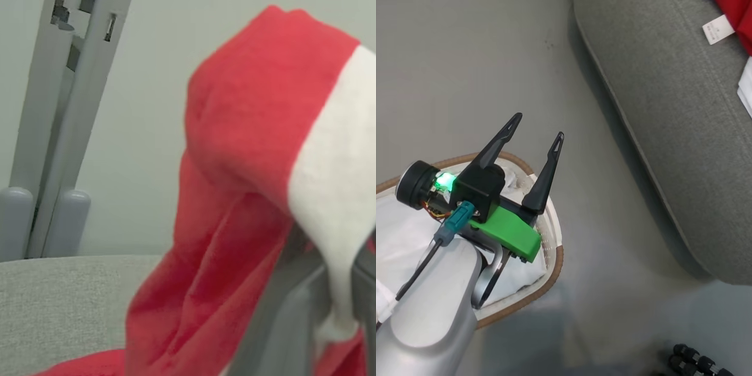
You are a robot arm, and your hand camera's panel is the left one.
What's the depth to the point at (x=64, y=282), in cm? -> 38.5 centimetres from the camera.
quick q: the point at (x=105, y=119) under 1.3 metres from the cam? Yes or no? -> Yes
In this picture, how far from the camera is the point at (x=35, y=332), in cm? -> Close to 34.3 centimetres.
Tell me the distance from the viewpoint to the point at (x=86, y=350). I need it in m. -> It's 0.331 metres away.
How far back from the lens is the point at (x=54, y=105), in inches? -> Roughly 23.5 inches from the viewpoint.
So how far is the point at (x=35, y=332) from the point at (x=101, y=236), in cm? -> About 40.6 centimetres apart.
